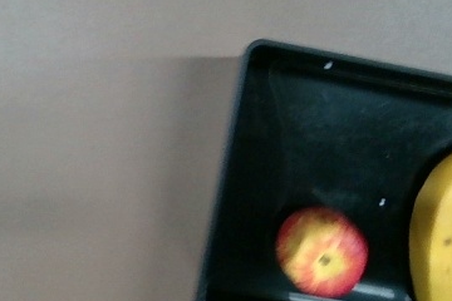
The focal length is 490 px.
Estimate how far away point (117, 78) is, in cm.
43.0
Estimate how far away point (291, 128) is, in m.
0.434
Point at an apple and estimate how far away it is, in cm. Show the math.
Location: (320, 248)
Endpoints: (287, 218), (354, 285)
Size in the image = sqrt((354 - 287)^2 + (285 - 218)^2) = 95 px
True size: about 7.7 cm
Distance from the camera = focal length * true size / size in the image = 490 * 7.7 / 95 = 39.7 cm
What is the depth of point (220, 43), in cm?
42.0
